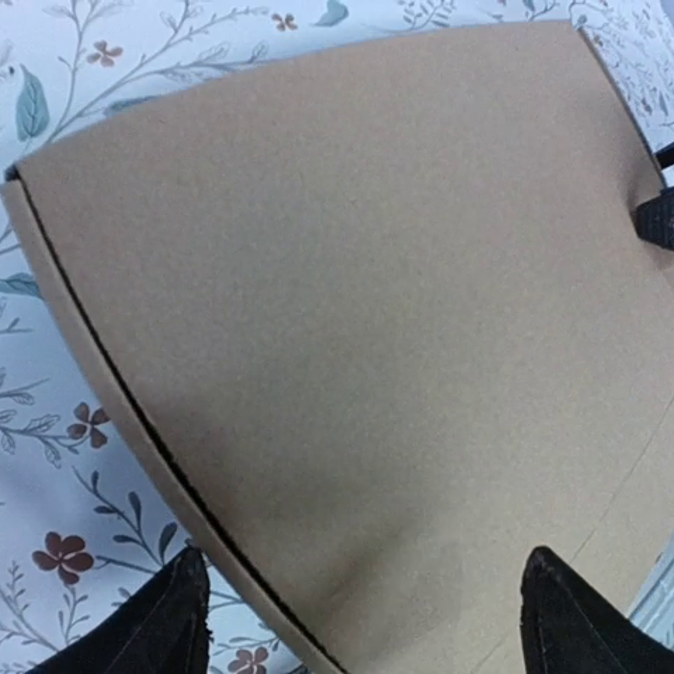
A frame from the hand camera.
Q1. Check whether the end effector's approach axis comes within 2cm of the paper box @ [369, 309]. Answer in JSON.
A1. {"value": false}

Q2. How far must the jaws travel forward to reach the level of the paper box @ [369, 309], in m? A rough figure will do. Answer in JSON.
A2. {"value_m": 0.05}

